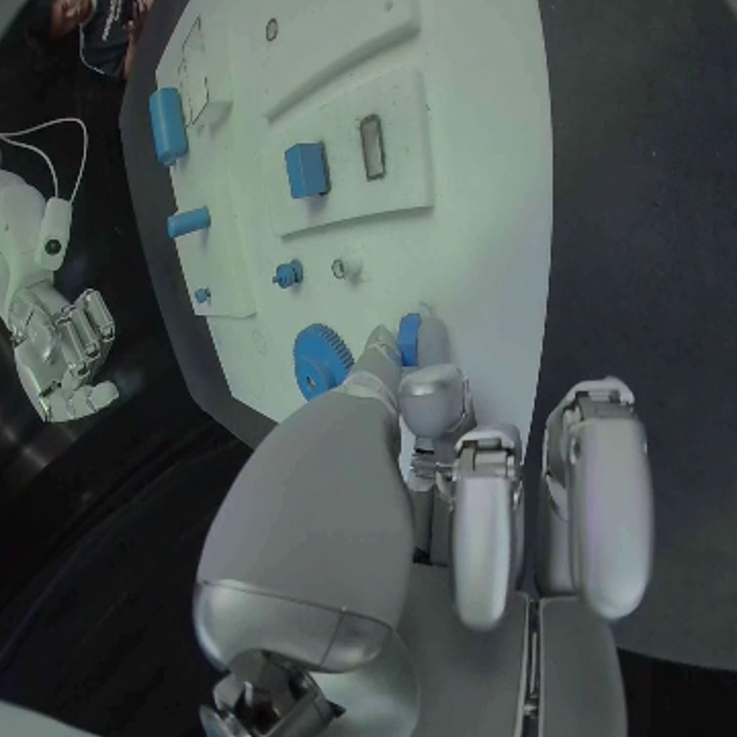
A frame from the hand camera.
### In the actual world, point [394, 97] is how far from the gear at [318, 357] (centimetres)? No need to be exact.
It comes to 14 centimetres.

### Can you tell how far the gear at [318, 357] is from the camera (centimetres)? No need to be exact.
The camera is 20 centimetres from the gear at [318, 357].

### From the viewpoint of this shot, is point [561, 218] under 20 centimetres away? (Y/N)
Y

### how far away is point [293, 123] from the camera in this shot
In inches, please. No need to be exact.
Point [293, 123] sits about 6 inches away.

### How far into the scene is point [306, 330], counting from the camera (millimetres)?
Around 202 millimetres.

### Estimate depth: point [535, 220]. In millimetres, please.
Maybe 98 millimetres.

